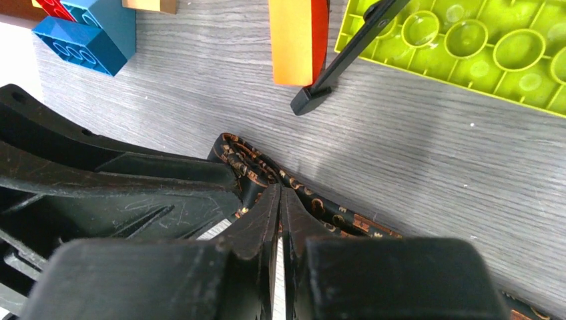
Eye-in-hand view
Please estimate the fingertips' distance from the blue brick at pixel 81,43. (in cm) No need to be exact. 19 cm.
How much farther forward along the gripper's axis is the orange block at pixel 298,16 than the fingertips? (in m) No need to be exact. 0.05 m.
